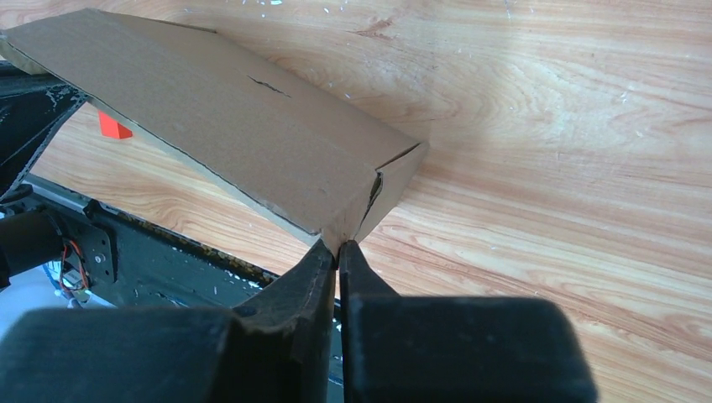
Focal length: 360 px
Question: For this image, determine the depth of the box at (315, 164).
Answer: 6.0 inches.

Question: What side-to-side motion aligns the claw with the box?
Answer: Left 0.4 inches.

